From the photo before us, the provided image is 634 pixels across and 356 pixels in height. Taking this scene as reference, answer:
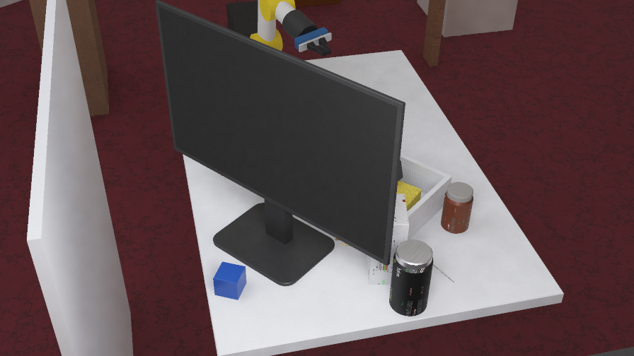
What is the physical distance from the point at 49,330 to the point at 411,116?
149.7 centimetres

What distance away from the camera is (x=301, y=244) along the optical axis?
5.261 feet

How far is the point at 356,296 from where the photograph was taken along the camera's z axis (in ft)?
4.93

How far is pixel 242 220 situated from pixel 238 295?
0.22 meters

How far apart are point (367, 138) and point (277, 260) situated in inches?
16.14

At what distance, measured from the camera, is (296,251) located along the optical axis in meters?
1.58

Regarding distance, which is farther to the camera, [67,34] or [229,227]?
[67,34]

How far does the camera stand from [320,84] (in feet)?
4.21

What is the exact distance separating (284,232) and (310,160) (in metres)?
0.24

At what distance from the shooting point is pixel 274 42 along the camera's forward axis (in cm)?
204.2

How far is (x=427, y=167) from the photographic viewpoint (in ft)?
5.61

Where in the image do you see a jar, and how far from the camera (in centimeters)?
(411, 277), 139.2 centimeters

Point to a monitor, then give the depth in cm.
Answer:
(283, 145), 142.6 cm

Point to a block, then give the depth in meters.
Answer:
(230, 280), 1.464 meters

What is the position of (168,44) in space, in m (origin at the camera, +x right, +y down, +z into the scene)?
(-0.291, -0.262, 1.504)

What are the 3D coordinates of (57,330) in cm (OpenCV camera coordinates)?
(-42.0, 24.8, 124.0)

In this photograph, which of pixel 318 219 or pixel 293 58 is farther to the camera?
pixel 318 219

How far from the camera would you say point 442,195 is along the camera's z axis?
1.69m

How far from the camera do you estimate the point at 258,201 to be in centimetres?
172.6

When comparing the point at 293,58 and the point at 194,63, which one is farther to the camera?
the point at 194,63
